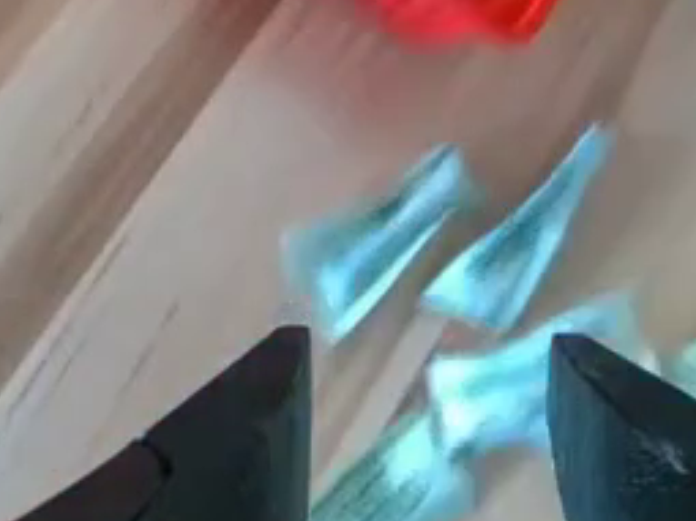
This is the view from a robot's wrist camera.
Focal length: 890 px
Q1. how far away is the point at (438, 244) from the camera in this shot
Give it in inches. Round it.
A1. That's 10 inches.

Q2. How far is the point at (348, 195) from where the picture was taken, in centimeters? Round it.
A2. 24 centimeters, roughly.

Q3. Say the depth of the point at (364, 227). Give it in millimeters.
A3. Looks like 236 millimeters.

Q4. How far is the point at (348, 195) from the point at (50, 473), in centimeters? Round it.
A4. Looks like 10 centimeters.

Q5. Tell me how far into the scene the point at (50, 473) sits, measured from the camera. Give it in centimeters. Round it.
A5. The camera is 22 centimeters from the point at (50, 473).

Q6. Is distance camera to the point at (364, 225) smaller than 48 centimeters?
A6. yes

